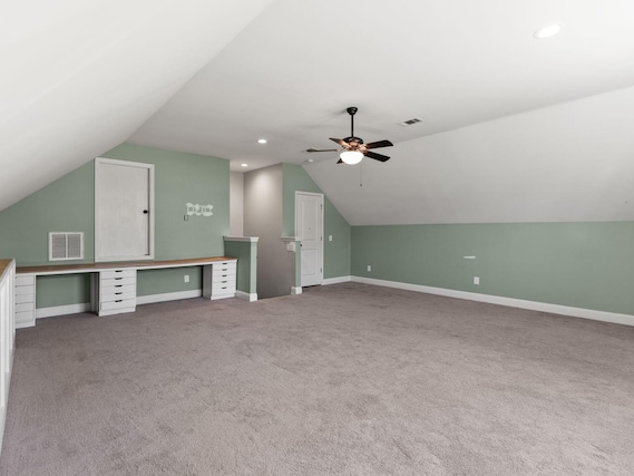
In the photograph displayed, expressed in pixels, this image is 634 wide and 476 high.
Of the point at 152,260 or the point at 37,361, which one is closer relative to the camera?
the point at 37,361

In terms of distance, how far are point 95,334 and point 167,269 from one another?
1.98 m

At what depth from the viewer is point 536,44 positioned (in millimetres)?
2726

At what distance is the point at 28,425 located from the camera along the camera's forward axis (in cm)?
213

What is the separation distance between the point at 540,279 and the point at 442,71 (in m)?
4.06

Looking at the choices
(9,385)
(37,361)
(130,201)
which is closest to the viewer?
(9,385)

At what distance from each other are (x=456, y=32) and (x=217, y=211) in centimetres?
499

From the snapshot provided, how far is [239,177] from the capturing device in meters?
8.15

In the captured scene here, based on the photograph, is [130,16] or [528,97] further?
[528,97]

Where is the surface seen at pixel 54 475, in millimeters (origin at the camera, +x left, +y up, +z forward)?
(1337, -1206, 1704)

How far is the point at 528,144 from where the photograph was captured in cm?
460

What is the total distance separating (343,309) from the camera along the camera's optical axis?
552 cm

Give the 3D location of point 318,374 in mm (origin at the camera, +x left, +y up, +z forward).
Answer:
(-7, -1195, 3015)

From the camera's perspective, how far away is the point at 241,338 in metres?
3.96

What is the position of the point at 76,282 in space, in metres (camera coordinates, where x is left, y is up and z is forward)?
(3.58, -0.66, 4.99)

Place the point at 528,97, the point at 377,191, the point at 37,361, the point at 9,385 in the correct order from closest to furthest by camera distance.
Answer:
the point at 9,385 → the point at 37,361 → the point at 528,97 → the point at 377,191

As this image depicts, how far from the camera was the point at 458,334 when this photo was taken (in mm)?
4250

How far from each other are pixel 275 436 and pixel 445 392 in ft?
4.59

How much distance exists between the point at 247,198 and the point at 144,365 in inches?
210

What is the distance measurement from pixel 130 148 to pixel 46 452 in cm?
477

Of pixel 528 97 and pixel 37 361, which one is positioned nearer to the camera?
pixel 37 361

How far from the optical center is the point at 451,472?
1816 mm

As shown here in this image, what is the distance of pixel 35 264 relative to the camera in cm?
472
